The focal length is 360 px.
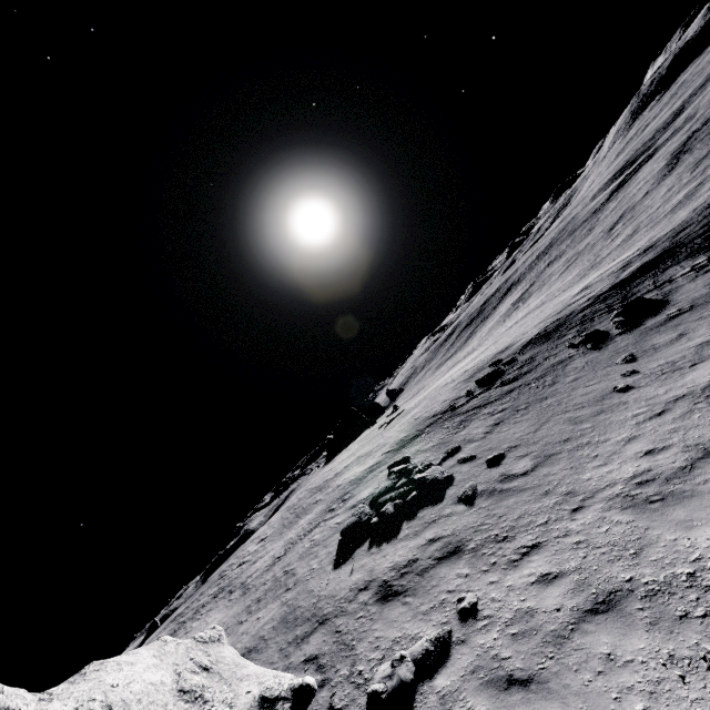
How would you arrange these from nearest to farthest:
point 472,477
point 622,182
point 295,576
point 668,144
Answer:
point 472,477
point 295,576
point 668,144
point 622,182

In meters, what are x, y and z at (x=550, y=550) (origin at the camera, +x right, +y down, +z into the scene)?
(3.95, 3.95, 7.16)

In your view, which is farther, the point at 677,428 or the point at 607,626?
the point at 677,428

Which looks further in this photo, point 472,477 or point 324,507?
point 324,507

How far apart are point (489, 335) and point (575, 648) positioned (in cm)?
6072

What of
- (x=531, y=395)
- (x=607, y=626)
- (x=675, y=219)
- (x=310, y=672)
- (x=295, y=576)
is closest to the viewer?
(x=607, y=626)

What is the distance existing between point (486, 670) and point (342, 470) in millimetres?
25853

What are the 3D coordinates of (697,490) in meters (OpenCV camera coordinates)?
(6.17, 2.45, 6.40)

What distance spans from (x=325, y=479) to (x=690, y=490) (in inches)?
1155

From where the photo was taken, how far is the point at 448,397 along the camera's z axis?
2722cm

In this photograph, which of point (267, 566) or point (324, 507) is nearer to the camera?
point (267, 566)

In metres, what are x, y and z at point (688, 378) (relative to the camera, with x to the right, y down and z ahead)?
(9.75, 0.70, 10.38)

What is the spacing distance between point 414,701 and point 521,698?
1.86 meters

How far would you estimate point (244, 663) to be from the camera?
7.05 metres

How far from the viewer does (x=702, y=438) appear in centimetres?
765

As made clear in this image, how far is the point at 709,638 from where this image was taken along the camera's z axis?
4.23m

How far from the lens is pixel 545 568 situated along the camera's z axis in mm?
6797

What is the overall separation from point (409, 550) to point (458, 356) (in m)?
68.6

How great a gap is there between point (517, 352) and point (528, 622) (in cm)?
2236

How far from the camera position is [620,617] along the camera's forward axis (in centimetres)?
509

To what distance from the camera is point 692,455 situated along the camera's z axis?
7.34 metres

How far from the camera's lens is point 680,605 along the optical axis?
477 cm

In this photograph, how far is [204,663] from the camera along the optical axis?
21.9ft
